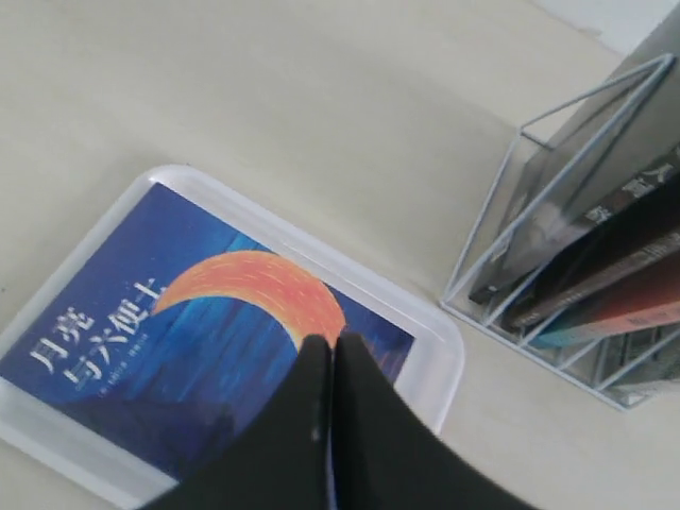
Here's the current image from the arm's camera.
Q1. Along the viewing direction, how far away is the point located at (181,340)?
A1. 326 millimetres

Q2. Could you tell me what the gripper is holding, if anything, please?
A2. Nothing that can be seen

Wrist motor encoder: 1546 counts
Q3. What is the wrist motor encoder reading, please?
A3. The wrist motor encoder reads 1546 counts.

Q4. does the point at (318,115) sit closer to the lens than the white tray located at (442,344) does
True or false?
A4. false

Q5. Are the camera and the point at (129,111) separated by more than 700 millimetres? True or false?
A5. false

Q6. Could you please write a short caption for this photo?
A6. A blue book with an orange crescent on its cover lies in a white tray near a wire rack.

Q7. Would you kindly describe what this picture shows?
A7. A dark gripper points down over a white tray holding a blue book with Chinese writing and an orange crescent, while a wire rack holding several books stands to the right on a pale surface.

